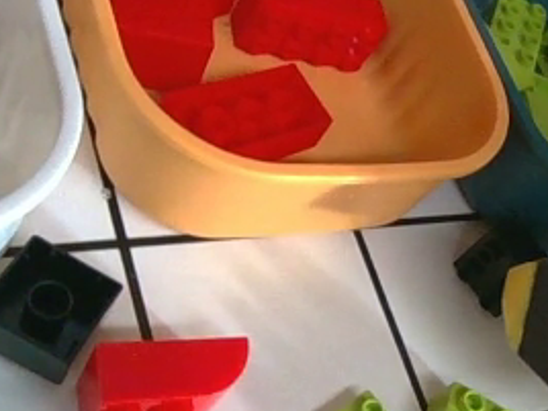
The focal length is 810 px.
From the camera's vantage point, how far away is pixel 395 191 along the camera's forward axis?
0.308 metres

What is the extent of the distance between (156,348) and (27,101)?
9.0cm

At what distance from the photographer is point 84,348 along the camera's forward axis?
0.904 feet

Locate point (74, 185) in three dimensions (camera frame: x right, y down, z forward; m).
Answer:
(-0.071, -0.007, 0.309)

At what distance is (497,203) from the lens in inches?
14.12

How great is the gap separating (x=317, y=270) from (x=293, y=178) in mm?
74

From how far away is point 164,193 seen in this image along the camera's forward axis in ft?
0.938

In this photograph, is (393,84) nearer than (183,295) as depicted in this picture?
No

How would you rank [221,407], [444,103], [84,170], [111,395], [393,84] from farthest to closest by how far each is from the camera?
1. [393,84]
2. [444,103]
3. [84,170]
4. [221,407]
5. [111,395]

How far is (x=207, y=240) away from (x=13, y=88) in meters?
0.085

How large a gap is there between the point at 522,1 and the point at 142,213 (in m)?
0.268

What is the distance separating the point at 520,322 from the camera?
0.927ft

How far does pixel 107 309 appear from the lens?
262 mm

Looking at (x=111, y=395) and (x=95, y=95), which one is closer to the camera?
(x=111, y=395)

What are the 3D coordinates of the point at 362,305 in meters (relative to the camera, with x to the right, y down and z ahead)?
(0.036, 0.041, 0.327)

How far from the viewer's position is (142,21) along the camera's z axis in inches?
12.54

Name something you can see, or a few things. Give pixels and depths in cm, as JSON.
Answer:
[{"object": "orange tray", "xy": [350, 185], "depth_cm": 27.9}]

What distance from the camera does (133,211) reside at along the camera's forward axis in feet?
1.023
